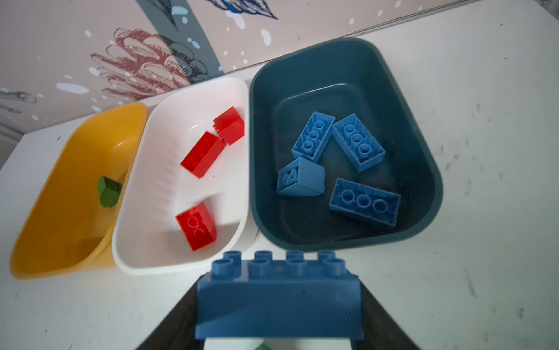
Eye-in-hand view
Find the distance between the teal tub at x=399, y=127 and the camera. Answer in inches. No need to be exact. Approx. 8 inches.
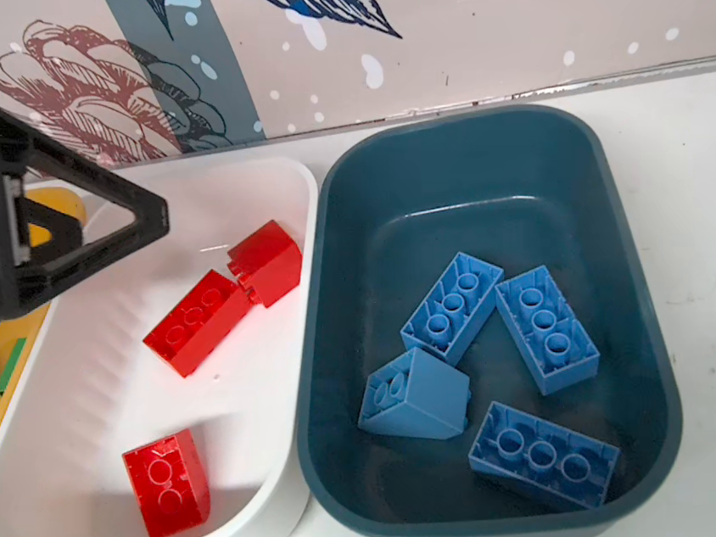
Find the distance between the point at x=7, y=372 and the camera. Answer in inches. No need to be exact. Approx. 16 inches.
